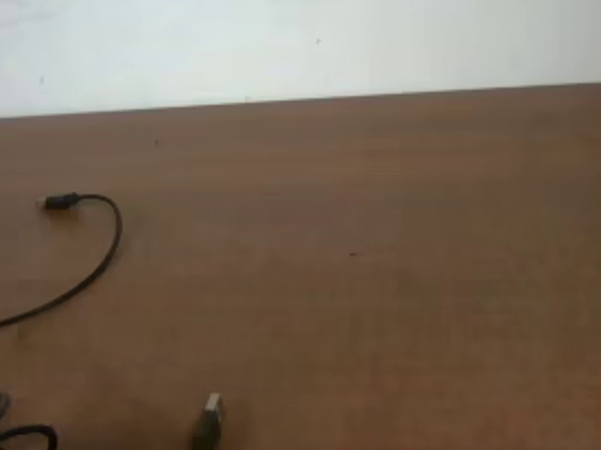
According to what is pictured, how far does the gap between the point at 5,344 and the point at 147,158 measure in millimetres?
213

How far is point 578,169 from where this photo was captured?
18.82 inches

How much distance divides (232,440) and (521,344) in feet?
0.479

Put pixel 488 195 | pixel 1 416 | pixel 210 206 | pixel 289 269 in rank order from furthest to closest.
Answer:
pixel 210 206 > pixel 488 195 > pixel 289 269 > pixel 1 416

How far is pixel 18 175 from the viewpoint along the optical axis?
1.913 ft

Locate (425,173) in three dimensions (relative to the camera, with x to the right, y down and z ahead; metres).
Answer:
(0.089, -0.037, 0.499)

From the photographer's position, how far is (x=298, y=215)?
47.6cm

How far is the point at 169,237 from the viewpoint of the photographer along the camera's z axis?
1.553 feet

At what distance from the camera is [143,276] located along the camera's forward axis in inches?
17.37

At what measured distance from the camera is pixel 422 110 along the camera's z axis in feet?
1.921

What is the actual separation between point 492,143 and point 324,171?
12.8cm

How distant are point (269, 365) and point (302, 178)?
18.9 centimetres

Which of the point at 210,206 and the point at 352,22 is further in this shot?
the point at 352,22

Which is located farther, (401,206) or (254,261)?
(401,206)

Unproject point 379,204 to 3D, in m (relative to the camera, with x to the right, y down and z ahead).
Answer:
(0.053, -0.014, 0.474)

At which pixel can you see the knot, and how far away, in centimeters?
[9,437], 34.5 centimeters

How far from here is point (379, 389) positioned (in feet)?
1.108

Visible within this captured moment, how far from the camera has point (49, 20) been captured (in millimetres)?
633
